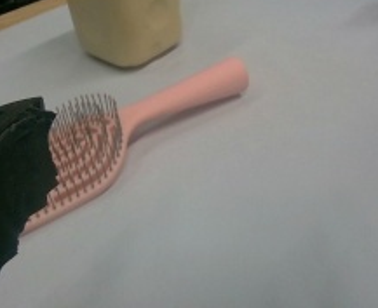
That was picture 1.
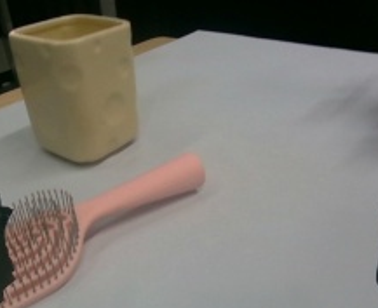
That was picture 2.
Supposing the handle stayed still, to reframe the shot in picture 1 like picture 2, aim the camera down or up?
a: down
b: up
b

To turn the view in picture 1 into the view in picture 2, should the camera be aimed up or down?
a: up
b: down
a

